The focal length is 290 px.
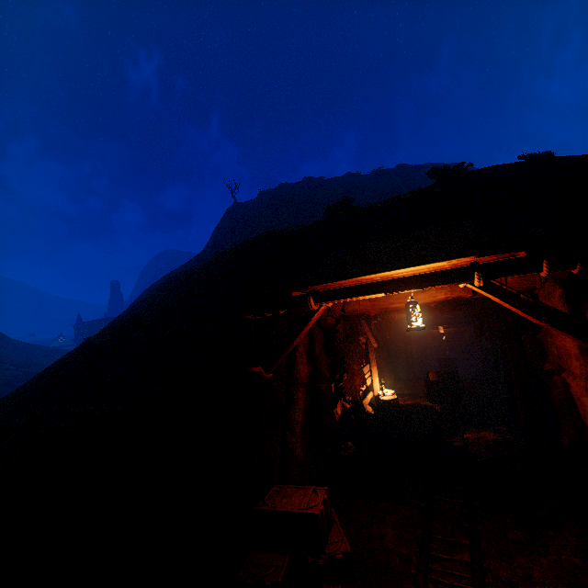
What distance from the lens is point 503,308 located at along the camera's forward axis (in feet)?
22.3

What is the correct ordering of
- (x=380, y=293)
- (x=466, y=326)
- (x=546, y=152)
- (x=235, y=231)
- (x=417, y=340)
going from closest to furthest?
(x=380, y=293)
(x=546, y=152)
(x=466, y=326)
(x=417, y=340)
(x=235, y=231)

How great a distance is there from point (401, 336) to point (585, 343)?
16.6m

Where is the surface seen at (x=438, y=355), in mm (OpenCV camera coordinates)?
(14966, 6319, 30406)

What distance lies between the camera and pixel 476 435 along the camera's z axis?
27.8ft

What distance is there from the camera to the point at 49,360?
5609 centimetres

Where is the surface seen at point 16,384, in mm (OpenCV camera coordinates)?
(-36631, 11928, 38750)

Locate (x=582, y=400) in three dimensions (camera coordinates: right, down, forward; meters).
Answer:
(4.09, 1.50, 4.16)

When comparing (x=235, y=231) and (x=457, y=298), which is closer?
(x=457, y=298)

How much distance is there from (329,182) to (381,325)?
2659cm

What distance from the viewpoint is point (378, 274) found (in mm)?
4316

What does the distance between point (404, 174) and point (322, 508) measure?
1627 inches

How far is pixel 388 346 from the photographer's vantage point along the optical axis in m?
15.8

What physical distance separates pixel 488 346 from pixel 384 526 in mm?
16376

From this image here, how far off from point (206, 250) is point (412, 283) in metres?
36.2

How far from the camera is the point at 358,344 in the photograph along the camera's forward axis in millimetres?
8695

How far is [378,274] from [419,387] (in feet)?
37.5

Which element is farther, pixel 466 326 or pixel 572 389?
pixel 466 326

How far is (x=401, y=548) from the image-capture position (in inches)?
193

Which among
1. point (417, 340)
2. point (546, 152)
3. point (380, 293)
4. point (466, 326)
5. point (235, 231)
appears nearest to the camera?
point (380, 293)

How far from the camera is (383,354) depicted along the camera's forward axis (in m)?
14.6

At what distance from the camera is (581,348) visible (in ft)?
14.3

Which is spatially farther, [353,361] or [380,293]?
[353,361]
